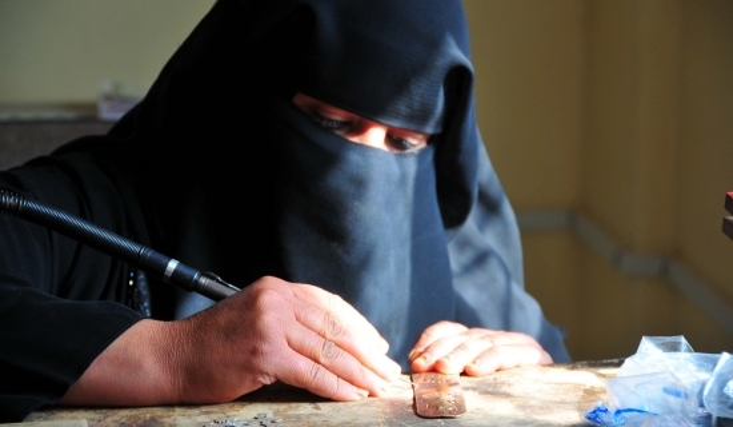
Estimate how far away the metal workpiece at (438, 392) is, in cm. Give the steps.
Edge pixels: (413, 398), (464, 398)
True span ≈ 3.5 cm
Span in the image = 464 − 413 = 51 px
Focal length ≈ 1890 px
Distance from the camera = focal length × true span / span in the image = 1890 × 3.5 / 51 = 129.7 cm
